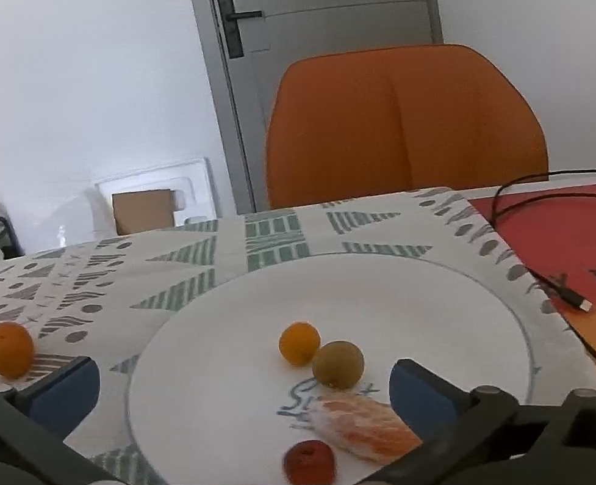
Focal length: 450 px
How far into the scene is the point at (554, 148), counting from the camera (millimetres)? 1039
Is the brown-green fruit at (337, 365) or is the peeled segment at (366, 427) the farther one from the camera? brown-green fruit
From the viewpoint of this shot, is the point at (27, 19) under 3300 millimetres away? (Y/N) Y
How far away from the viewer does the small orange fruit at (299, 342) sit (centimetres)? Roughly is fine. 26
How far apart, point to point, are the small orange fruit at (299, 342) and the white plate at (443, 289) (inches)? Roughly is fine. 4
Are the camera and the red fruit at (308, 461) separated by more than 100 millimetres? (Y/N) Y
